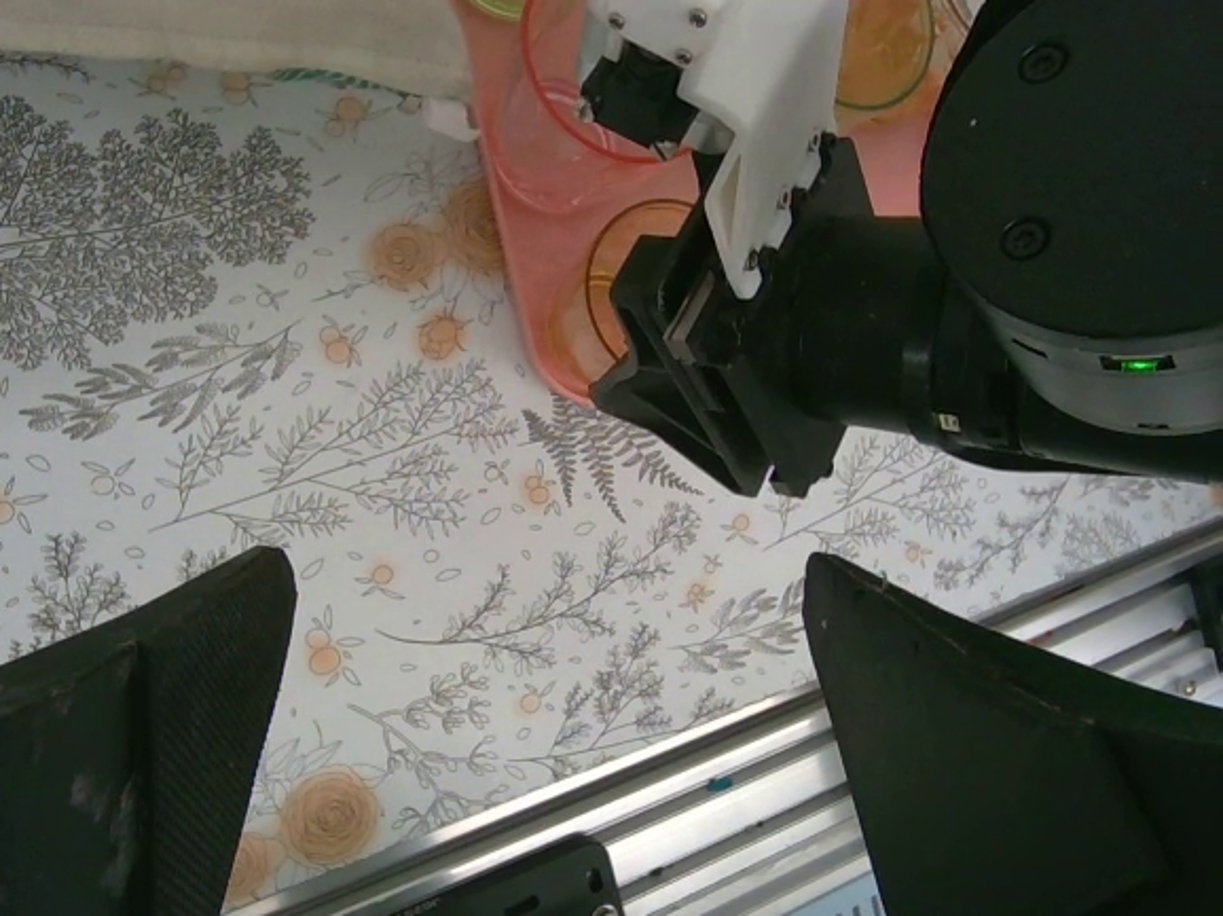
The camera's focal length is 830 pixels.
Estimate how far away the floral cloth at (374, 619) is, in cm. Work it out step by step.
True size ~ 26.9 cm
Endpoints: (235, 904), (516, 331)
Apparent size = sqrt((516 - 235)**2 + (904 - 331)**2) = 638 px
Distance = focal length * true size / apparent size = 830 * 26.9 / 638 = 35.0 cm
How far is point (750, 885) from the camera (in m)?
0.406
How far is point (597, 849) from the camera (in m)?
0.370
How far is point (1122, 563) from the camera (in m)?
0.492
